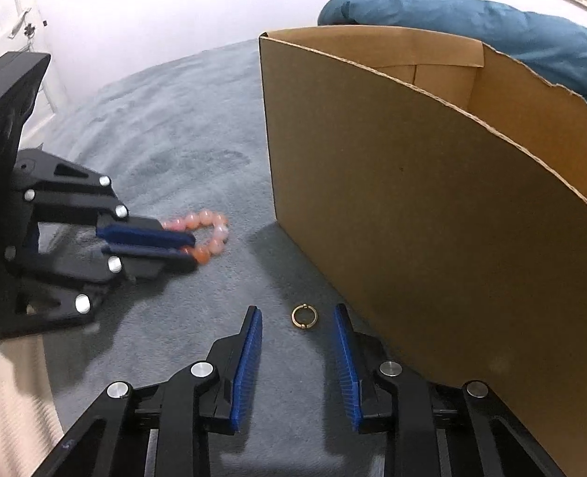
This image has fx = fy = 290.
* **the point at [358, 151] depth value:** 3 inches
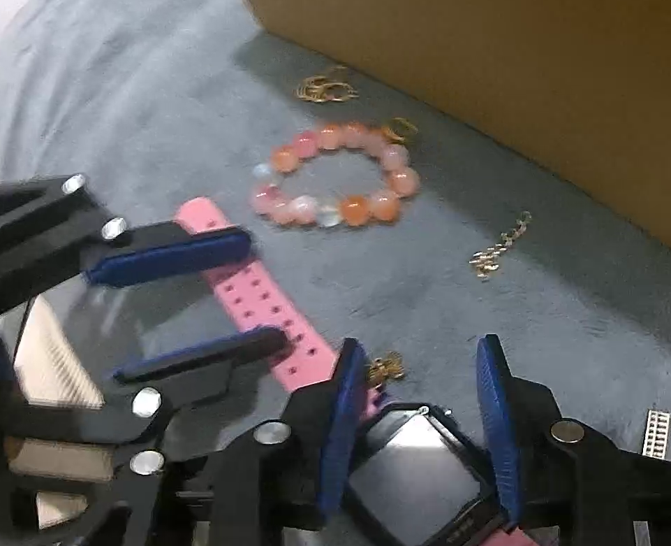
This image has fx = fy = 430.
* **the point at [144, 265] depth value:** 5 inches
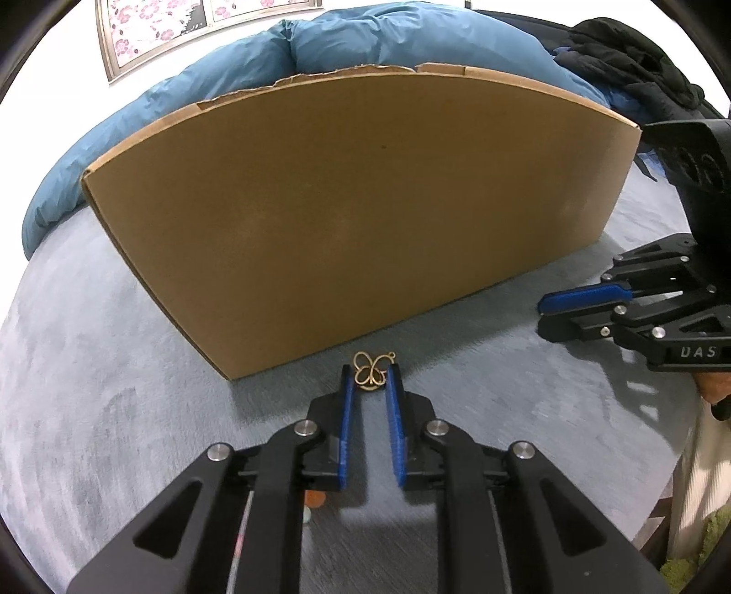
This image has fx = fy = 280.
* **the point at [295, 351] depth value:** 5 inches
